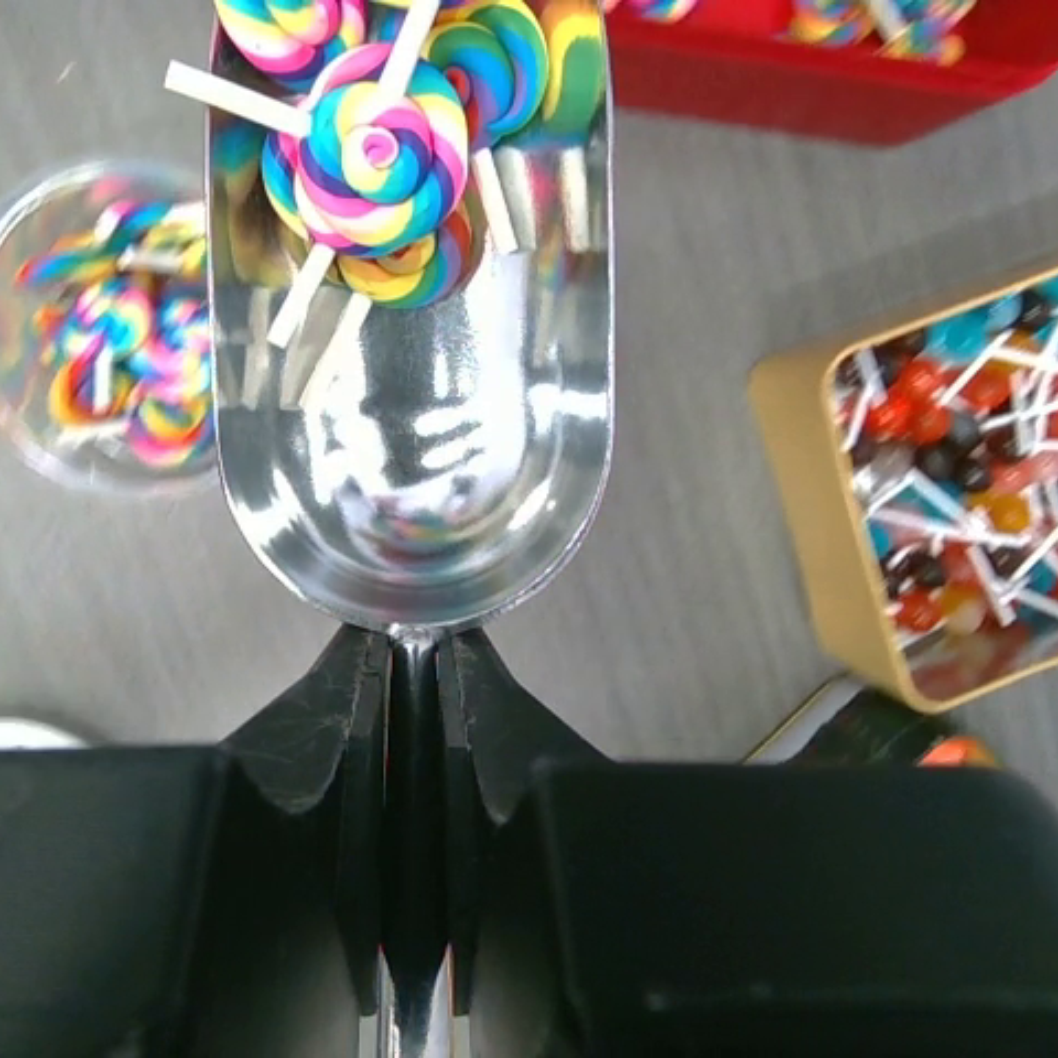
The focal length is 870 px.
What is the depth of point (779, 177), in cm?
27.7
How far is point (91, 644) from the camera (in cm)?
27.8
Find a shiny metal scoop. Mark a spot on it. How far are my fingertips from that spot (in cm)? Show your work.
Where the fingertips would meet: pixel (416, 632), depth ~ 14.9 cm
Shiny metal scoop: pixel (433, 486), depth ~ 12.8 cm
Ahead = object depth - fingertip depth = 12.8 - 14.9 = -2.1 cm
Right of the fingertips ~ 0.3 cm
Down from the fingertips ~ -2.4 cm
Total distance = sqrt(ahead**2 + right**2 + down**2) = sqrt((-2.1)**2 + 0.3**2 + (-2.4)**2) = 3.2 cm
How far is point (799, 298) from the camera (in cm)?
28.4
